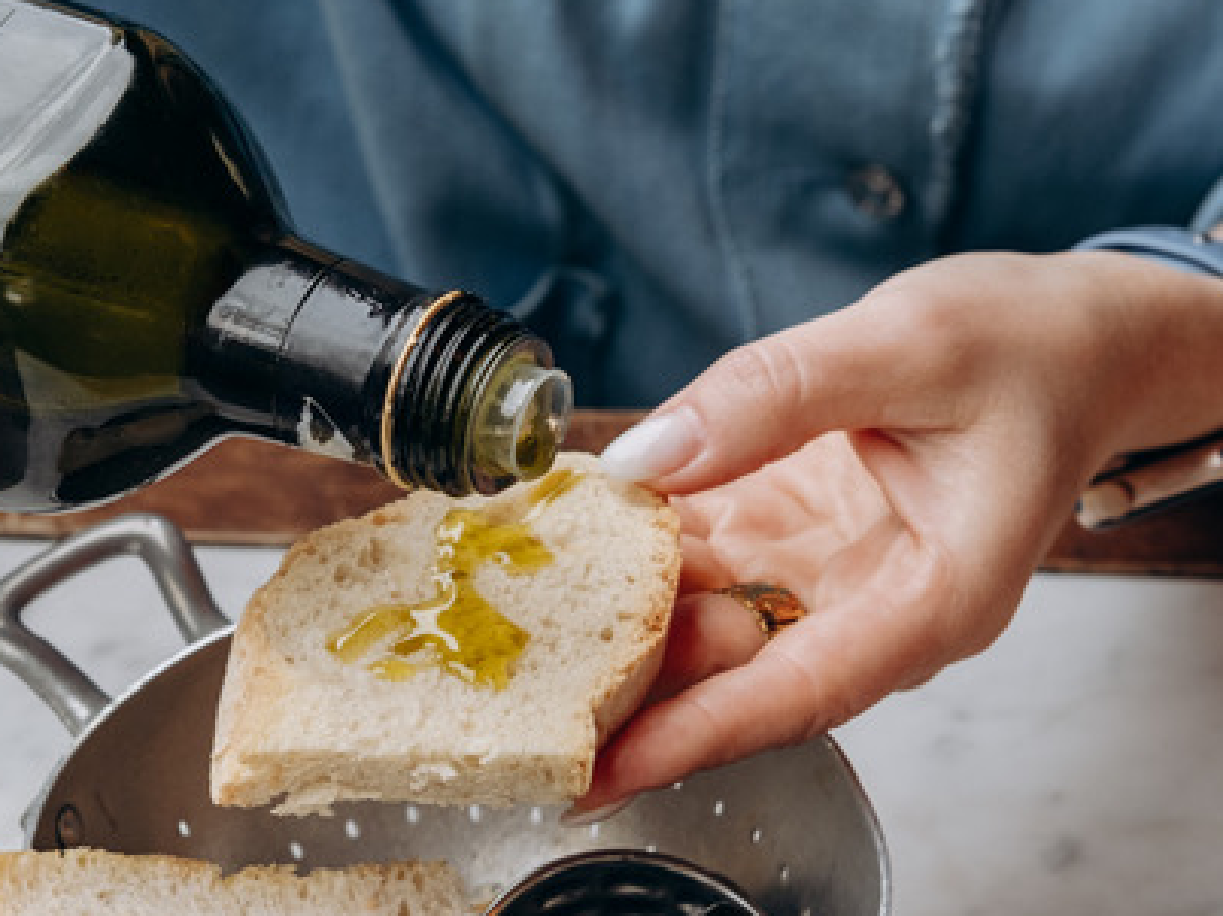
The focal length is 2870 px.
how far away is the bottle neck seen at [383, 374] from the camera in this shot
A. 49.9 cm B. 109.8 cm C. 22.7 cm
A
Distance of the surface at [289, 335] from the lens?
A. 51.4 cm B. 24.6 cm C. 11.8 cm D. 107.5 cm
A
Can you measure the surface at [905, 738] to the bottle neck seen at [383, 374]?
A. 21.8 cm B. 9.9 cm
A
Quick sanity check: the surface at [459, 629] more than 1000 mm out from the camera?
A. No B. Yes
A
